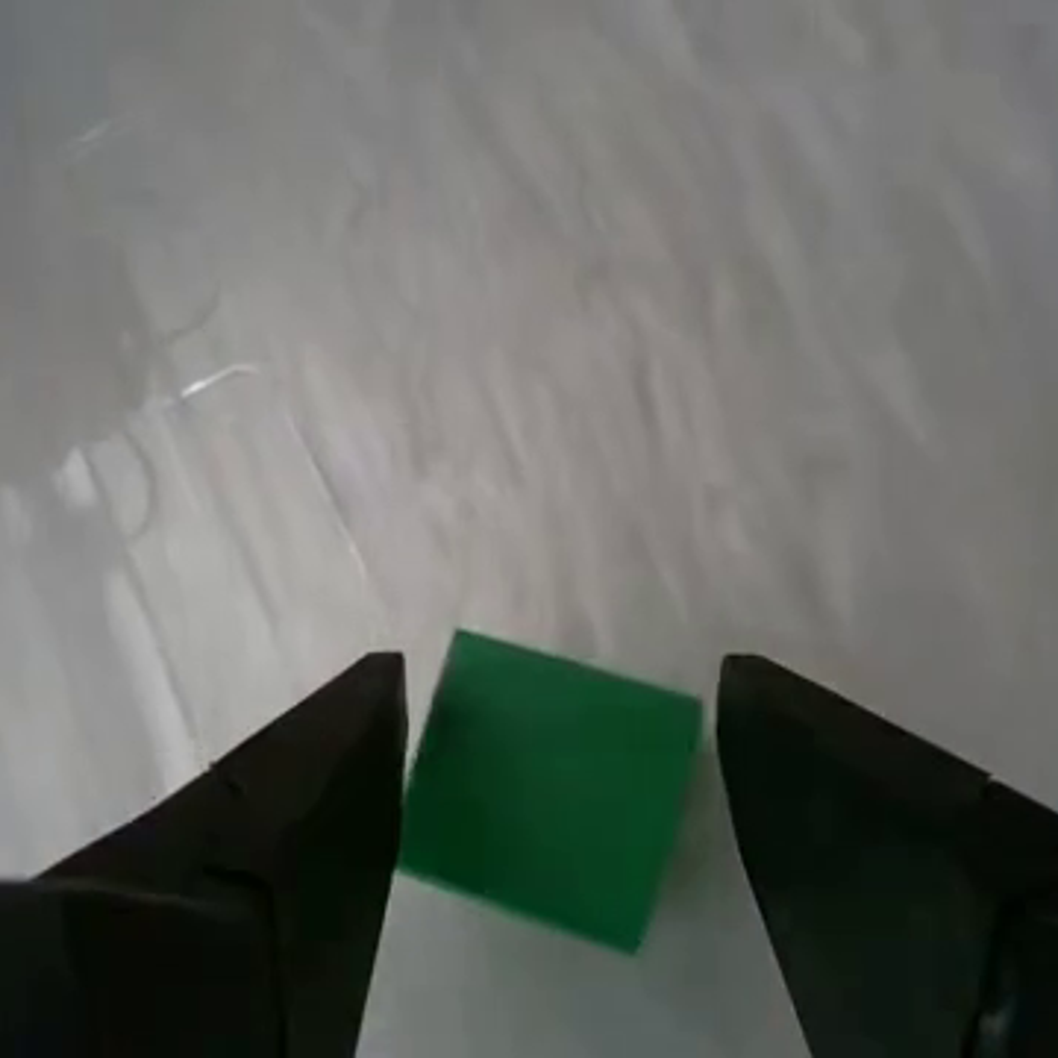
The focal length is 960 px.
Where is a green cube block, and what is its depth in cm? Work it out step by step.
Position in the image: (551, 768)
Edges: (511, 909), (586, 668)
Span in the image = √((586 - 511)² + (909 - 668)²) = 252 px
Actual span ≈ 2.9 cm
Depth = focal length × actual span / span in the image = 960 × 2.9 / 252 = 11.0 cm
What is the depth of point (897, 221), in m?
0.157
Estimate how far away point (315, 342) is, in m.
0.169
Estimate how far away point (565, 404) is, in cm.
15.8
